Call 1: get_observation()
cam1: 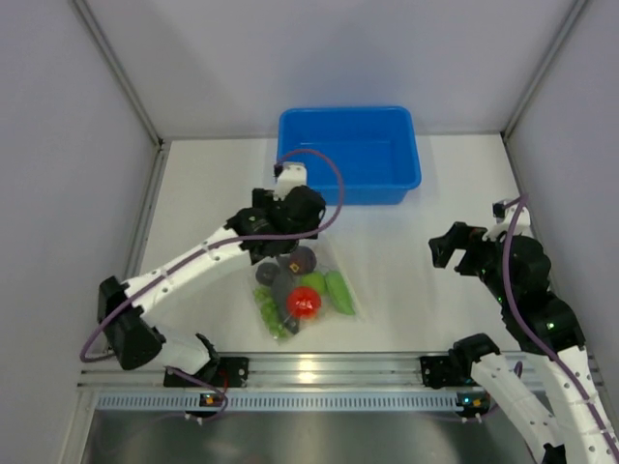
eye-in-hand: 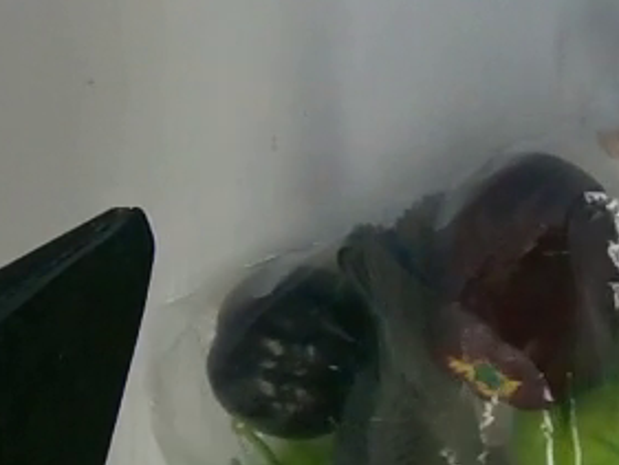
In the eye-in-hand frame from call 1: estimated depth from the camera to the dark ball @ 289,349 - 31.4 cm
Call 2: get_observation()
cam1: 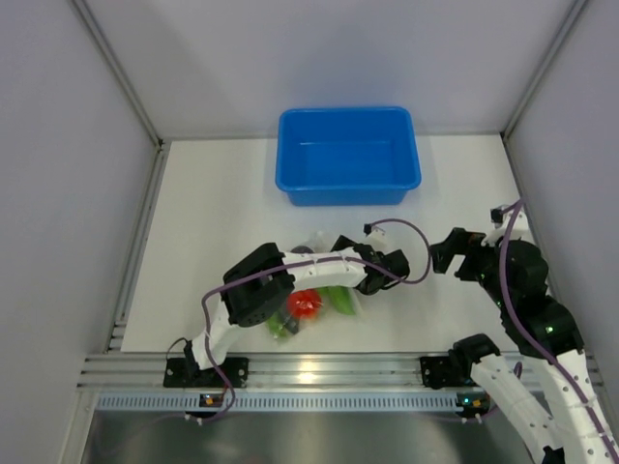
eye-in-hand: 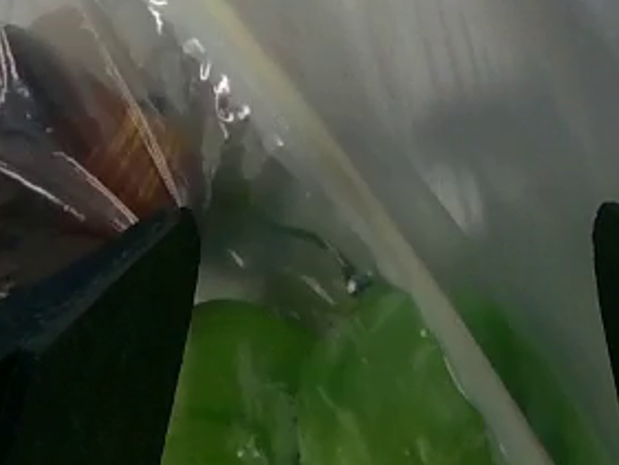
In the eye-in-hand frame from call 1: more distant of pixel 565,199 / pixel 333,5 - pixel 333,5
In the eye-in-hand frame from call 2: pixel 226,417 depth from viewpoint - 15.7 cm
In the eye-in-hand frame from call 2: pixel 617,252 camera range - 13.4 cm
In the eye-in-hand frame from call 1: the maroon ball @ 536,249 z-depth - 27.7 cm
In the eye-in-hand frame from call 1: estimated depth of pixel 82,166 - 38.1 cm
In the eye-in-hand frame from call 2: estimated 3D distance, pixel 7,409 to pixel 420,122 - 10.2 cm
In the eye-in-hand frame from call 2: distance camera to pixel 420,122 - 16.6 cm
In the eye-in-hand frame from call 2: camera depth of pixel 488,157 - 15.9 cm
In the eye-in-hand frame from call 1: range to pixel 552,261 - 27.7 cm
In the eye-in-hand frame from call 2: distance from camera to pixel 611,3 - 13.6 cm
